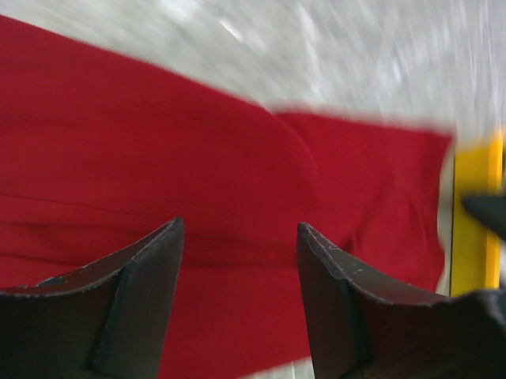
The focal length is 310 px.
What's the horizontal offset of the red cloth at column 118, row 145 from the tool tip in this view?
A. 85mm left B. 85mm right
A
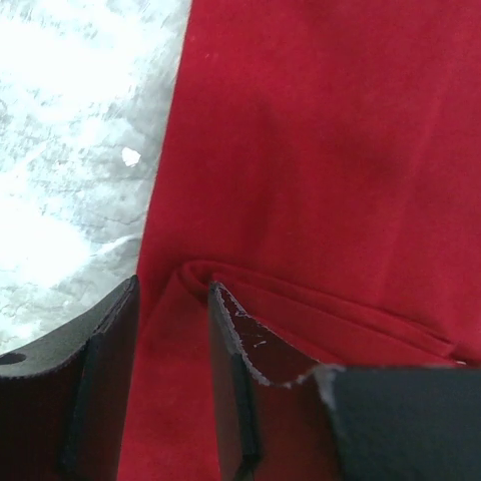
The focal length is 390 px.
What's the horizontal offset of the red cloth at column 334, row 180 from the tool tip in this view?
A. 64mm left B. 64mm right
B
